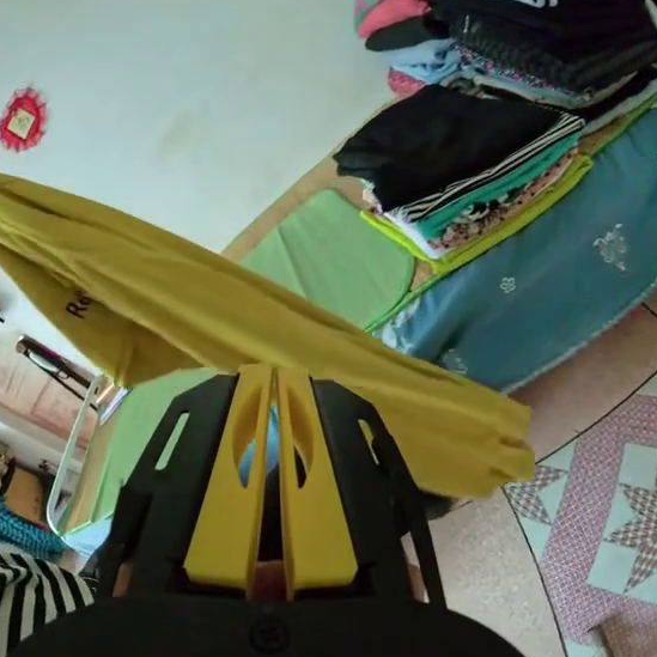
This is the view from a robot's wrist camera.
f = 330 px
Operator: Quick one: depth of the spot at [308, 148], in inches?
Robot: 66.1 in
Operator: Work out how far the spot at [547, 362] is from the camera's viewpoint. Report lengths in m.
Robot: 0.856 m
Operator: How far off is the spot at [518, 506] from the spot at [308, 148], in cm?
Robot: 183.9 cm
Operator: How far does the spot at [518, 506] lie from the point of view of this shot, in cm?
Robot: 91.1 cm
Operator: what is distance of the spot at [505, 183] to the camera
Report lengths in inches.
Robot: 21.8 in
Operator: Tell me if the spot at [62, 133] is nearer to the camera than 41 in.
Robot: No
